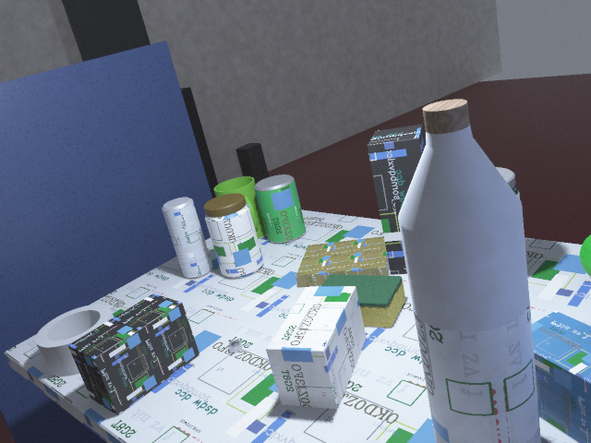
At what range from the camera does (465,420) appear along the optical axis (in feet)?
1.444

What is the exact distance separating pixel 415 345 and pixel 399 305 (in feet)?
0.260

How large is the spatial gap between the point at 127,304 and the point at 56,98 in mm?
456

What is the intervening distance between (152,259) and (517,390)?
1.004 metres

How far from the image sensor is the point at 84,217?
117.2cm

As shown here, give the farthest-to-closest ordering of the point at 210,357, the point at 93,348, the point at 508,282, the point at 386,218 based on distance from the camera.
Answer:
the point at 386,218, the point at 210,357, the point at 93,348, the point at 508,282

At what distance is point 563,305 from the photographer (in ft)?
2.195

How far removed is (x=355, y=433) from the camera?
0.553 m

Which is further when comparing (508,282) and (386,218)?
(386,218)

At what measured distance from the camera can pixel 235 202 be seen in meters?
0.896

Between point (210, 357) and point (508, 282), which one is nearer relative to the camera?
point (508, 282)

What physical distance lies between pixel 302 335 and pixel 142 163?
784 mm

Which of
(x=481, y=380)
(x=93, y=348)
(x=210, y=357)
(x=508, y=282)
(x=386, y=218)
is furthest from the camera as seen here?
(x=386, y=218)

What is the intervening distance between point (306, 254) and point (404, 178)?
227 mm

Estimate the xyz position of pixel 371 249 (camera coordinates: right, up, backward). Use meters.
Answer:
(0.118, -0.044, -0.875)

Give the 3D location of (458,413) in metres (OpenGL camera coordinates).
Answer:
(0.127, -0.150, -0.441)

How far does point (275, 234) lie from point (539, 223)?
172.5cm

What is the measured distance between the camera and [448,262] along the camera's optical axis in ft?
1.276

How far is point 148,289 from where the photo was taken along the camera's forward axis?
3.198ft

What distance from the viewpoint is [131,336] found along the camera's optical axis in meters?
0.667

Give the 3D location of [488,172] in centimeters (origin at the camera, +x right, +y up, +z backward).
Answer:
(13.1, 3.4, -38.5)

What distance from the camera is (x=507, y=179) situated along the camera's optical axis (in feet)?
2.291

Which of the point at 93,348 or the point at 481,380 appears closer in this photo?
the point at 481,380
